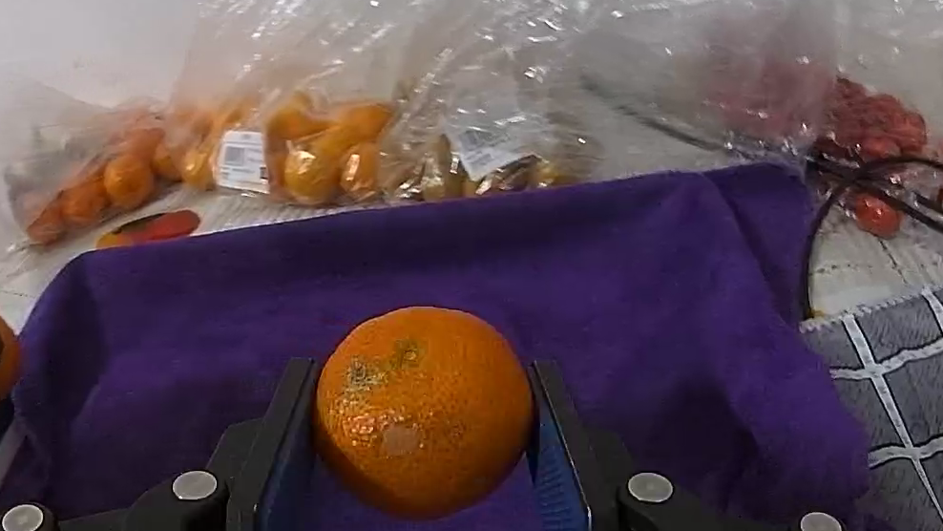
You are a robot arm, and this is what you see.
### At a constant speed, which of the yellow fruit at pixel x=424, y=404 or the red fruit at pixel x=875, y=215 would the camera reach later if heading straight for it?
the red fruit

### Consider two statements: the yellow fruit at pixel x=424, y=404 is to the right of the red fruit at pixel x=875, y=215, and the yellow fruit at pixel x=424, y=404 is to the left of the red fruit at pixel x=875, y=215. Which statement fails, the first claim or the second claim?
the first claim

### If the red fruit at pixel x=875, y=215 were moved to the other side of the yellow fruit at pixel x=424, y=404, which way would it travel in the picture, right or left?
left

